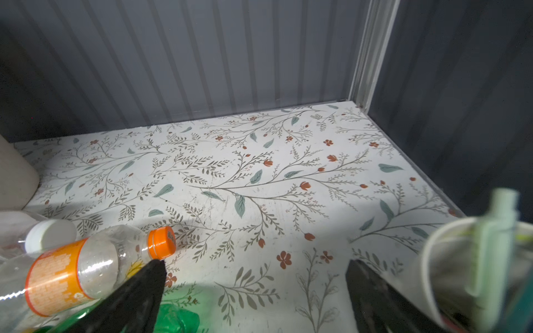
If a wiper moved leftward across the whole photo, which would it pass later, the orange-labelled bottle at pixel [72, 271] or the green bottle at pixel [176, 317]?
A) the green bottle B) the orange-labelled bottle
B
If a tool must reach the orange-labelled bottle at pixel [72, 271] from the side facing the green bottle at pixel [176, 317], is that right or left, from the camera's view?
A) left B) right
B
